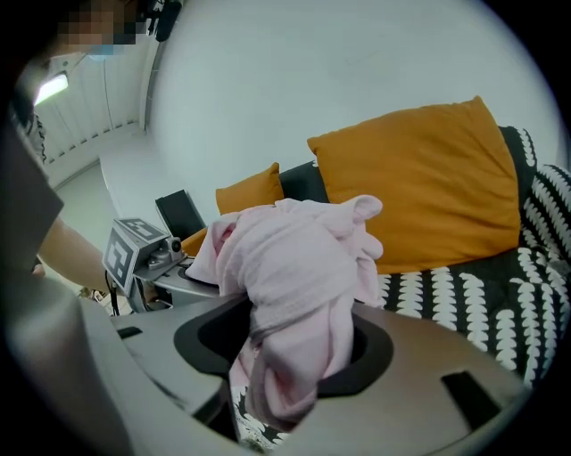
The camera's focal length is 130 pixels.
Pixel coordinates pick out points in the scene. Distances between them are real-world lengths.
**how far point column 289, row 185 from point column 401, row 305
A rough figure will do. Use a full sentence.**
Measured in 3D, the distance from point column 289, row 185 to point column 401, row 305 is 512 mm.

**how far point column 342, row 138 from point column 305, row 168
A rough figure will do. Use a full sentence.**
Measured in 3D, the distance from point column 342, row 138 to point column 305, row 168 is 219 mm.

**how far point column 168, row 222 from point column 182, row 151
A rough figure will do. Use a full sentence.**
Measured in 3D, the distance from point column 168, row 222 to point column 182, row 151 is 824 mm.

